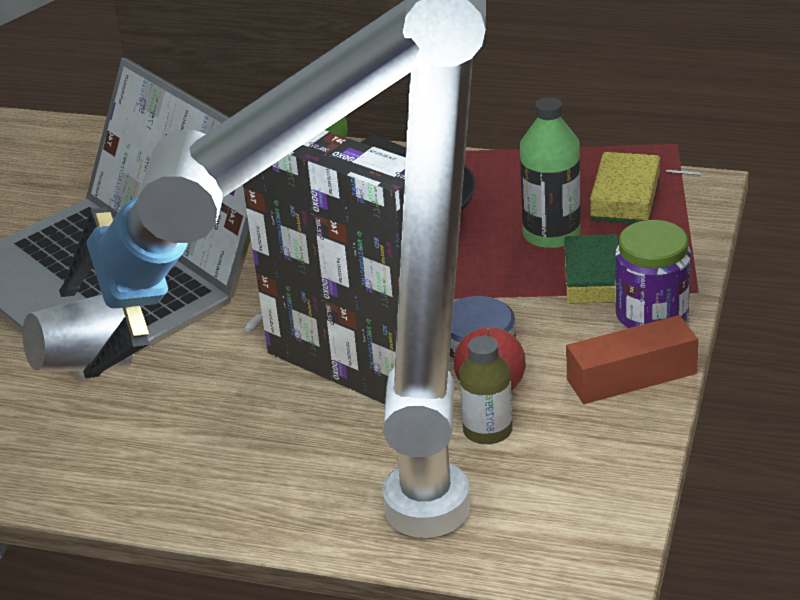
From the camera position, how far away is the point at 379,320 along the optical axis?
1778 millimetres

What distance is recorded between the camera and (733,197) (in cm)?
212.1

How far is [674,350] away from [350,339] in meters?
0.34

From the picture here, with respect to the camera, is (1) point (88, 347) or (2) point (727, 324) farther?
(2) point (727, 324)

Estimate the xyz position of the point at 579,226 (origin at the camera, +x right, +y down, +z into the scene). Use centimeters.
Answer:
(21.6, -8.8, 207.2)

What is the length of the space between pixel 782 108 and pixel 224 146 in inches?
105.02

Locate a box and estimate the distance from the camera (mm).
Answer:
(330, 258), 1775 mm

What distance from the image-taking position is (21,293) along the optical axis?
2043mm

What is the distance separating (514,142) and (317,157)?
211.0 cm

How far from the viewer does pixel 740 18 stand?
4.18 m

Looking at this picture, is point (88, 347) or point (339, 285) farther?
point (339, 285)

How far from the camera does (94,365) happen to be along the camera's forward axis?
156.9 centimetres

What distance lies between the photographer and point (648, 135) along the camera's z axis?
377.5 centimetres

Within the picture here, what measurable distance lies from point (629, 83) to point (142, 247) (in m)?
2.68

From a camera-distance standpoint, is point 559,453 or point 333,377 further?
point 333,377

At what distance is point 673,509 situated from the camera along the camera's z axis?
5.547 ft

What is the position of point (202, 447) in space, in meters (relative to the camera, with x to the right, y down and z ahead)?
(-0.208, 0.155, 1.814)

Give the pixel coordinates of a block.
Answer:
(631, 359)

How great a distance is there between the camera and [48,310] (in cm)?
158.4
